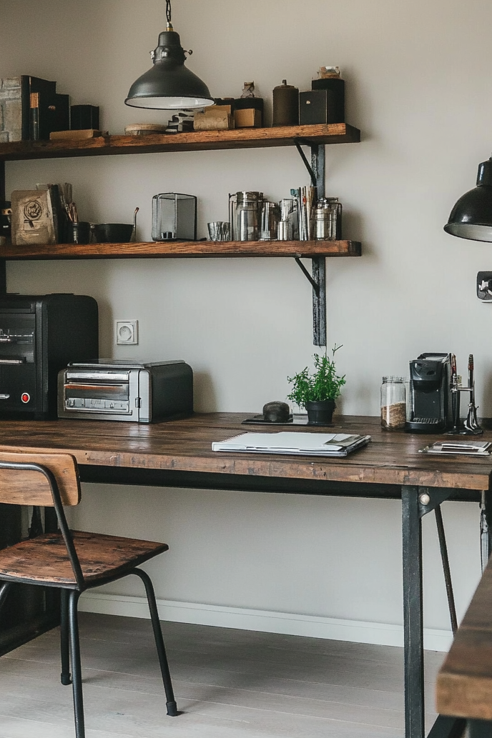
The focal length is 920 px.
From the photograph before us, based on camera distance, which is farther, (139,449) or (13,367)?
(13,367)

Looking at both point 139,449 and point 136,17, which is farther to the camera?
point 136,17

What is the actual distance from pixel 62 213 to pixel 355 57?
4.06 feet

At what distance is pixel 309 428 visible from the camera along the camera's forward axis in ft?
9.99

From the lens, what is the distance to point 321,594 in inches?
136

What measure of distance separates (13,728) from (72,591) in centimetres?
50

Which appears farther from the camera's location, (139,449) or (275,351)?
(275,351)

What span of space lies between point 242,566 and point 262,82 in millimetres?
1828

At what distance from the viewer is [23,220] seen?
3.50 meters

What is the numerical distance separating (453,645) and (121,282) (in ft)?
8.87

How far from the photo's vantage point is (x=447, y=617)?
330 cm

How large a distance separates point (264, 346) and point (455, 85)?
115cm

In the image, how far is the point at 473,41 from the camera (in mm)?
3131

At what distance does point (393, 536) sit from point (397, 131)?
1448mm

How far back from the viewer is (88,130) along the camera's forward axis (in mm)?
3423

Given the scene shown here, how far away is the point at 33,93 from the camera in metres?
3.52

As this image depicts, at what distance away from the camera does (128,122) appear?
11.8 ft

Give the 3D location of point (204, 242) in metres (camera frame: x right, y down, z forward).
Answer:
(-0.15, -0.45, 3.24)

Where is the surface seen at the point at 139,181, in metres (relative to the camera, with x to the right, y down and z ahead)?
(-0.42, -0.74, 3.59)

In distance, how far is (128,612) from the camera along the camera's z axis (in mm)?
3718

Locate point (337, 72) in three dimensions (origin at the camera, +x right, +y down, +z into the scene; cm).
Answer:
(32, -104, 321)
